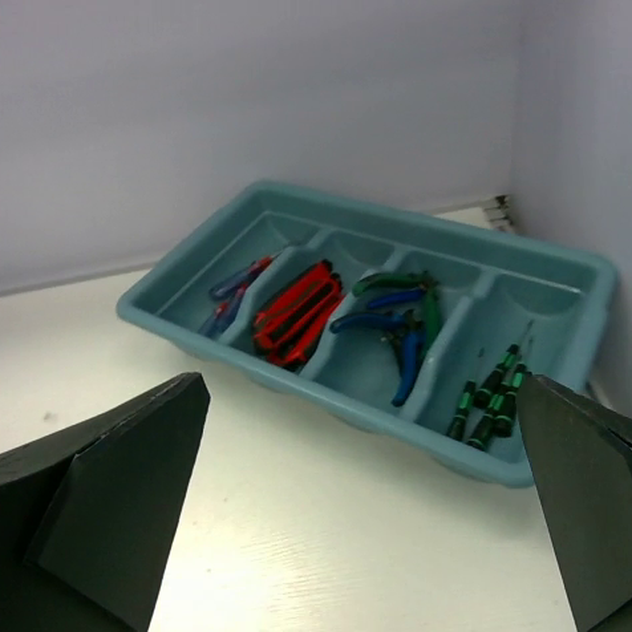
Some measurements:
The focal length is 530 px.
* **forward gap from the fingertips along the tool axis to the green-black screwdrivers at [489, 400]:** 20 centimetres
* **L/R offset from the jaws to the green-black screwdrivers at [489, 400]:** 13 centimetres to the right
